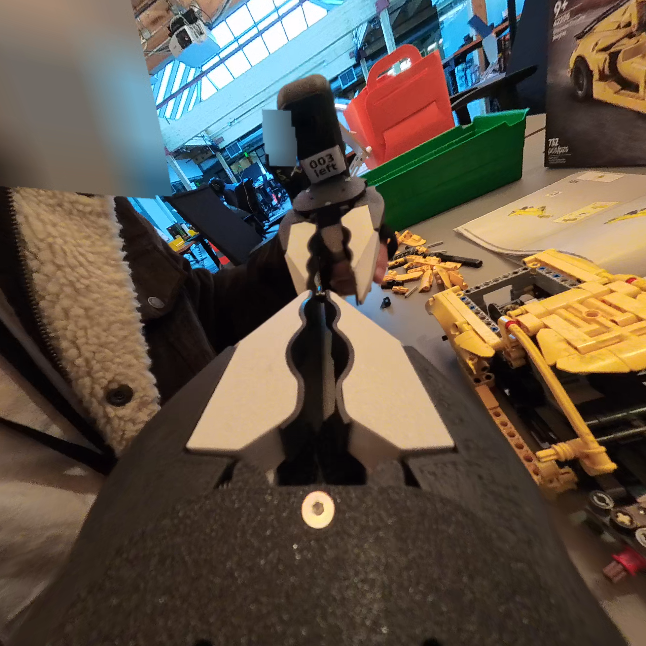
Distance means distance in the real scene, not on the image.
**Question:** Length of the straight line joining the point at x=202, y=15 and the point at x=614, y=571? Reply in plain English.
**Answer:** Approximately 221.8 inches.

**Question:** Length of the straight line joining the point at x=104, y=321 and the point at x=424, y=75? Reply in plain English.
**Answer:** Approximately 43.4 inches.

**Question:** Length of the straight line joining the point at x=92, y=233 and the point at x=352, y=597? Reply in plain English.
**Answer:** Approximately 11.0 inches.

